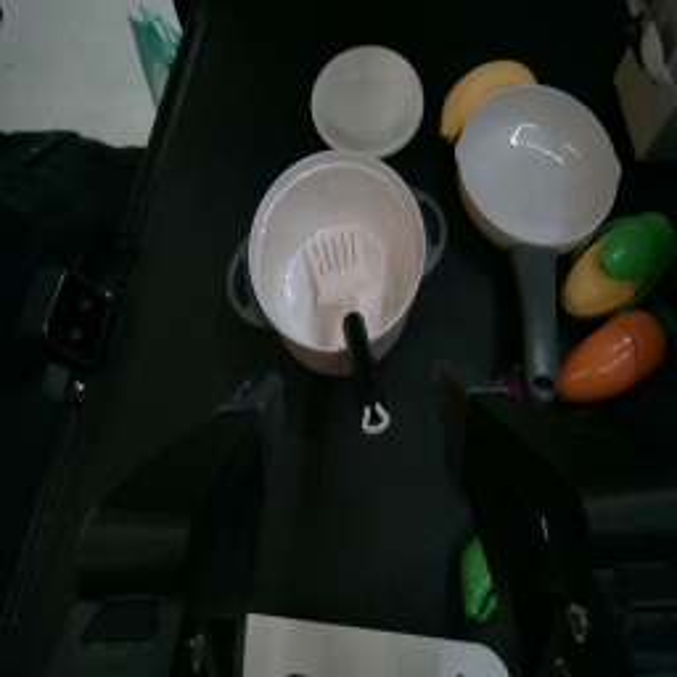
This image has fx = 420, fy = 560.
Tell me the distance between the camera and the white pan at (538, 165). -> About 0.351 m.
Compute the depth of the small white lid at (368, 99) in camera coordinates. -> About 0.397 m.
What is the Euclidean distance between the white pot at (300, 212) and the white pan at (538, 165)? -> About 0.206 m.
